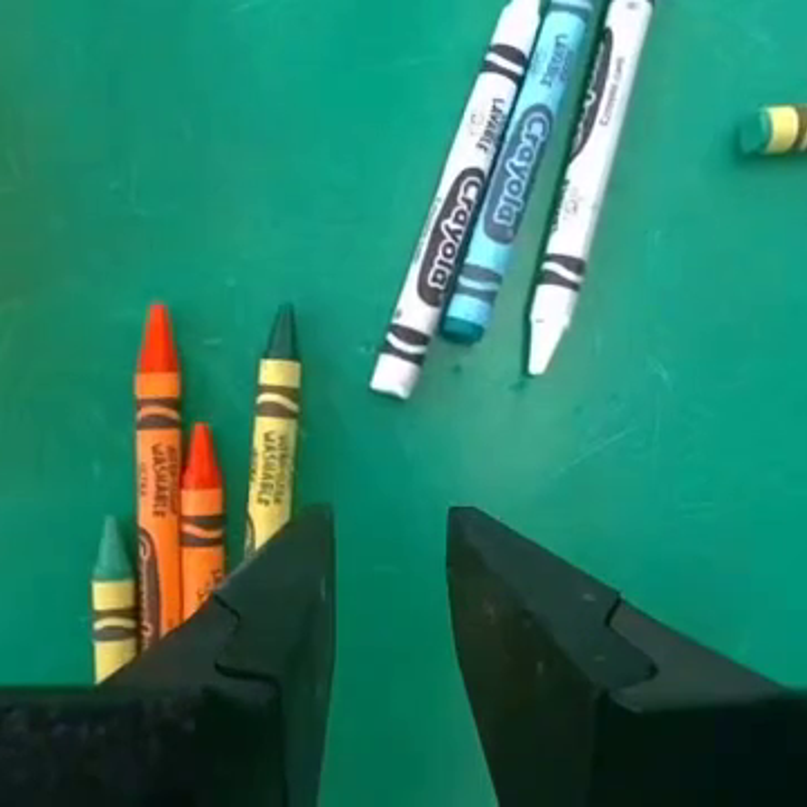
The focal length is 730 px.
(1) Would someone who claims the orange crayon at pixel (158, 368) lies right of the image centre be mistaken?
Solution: yes
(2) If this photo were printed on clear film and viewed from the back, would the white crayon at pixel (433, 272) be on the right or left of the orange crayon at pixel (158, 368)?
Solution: left
